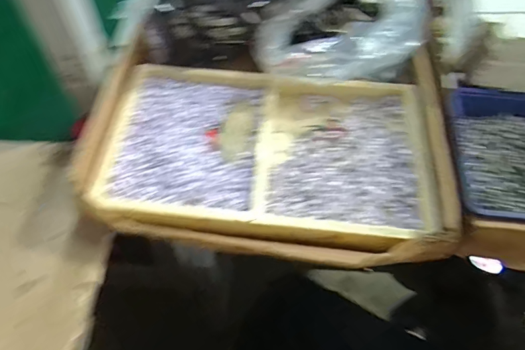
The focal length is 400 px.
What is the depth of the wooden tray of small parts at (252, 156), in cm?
40.9
